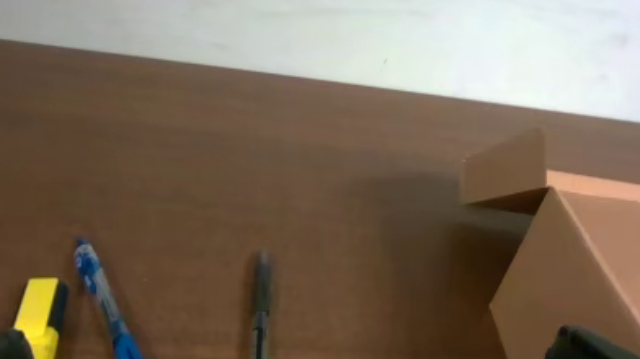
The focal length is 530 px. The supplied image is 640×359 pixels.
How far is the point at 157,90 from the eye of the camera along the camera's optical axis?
53.8cm

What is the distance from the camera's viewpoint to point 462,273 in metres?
0.38

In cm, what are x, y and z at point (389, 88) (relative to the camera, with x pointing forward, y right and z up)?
(63.7, 8.2, 10.9)

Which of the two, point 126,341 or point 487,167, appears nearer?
point 126,341

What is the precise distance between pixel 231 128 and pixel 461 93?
0.980 feet

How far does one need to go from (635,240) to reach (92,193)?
365 mm

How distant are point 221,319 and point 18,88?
0.34 metres

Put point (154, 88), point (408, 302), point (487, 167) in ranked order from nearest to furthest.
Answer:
point (408, 302) → point (487, 167) → point (154, 88)

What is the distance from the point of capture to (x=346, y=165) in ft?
1.57

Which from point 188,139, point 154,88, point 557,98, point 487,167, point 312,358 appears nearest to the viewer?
point 312,358

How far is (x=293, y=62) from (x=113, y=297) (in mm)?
381

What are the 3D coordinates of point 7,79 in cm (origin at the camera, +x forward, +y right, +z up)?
(50.5, -30.8, 9.9)

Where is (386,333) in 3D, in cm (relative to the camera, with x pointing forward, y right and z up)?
(32.6, 4.0, -9.4)

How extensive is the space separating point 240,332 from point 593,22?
0.53 m

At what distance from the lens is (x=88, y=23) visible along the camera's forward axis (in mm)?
576

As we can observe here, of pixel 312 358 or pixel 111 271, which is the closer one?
pixel 312 358

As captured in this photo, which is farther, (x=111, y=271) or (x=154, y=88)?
(x=154, y=88)

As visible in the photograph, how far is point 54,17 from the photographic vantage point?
1.872 feet

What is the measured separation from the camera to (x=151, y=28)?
0.58 metres

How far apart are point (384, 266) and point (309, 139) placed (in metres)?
0.17

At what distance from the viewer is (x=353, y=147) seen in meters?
0.51

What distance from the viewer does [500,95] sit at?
25.59 inches

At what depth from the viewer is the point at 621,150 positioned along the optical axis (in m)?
0.60
